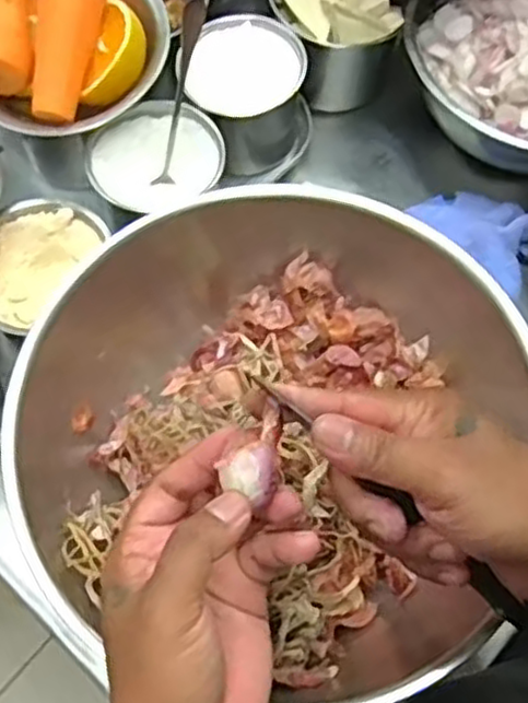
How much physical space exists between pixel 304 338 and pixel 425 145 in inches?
9.82

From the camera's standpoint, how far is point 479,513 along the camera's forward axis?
0.30m

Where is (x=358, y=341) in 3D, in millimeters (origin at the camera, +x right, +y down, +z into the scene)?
(64, -7, 527)

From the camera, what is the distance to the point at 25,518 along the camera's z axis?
41.3cm

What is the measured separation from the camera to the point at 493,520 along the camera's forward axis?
302 mm

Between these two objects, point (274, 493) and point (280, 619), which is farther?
point (280, 619)

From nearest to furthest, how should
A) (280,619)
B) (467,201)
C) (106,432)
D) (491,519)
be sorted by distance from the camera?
(491,519) → (280,619) → (106,432) → (467,201)

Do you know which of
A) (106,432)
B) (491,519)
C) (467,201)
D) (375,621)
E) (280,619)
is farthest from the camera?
(467,201)

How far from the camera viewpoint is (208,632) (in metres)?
0.30

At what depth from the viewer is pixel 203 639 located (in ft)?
0.97

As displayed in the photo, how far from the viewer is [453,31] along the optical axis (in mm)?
587

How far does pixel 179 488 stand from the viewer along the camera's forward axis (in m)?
0.34

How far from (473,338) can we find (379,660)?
206 millimetres

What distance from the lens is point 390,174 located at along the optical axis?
0.64 metres

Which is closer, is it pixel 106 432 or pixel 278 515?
pixel 278 515

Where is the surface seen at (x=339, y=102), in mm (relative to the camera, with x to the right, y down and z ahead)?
(66, -218, 667)

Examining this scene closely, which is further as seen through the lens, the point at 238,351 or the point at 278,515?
the point at 238,351

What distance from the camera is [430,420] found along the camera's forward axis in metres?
0.33

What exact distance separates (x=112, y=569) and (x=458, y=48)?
461 millimetres

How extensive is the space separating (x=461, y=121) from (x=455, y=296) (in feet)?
0.55

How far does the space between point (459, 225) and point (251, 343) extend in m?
0.18

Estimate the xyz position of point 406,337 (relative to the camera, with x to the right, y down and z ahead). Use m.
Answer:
(0.099, -0.010, 0.536)

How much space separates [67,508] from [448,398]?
246mm
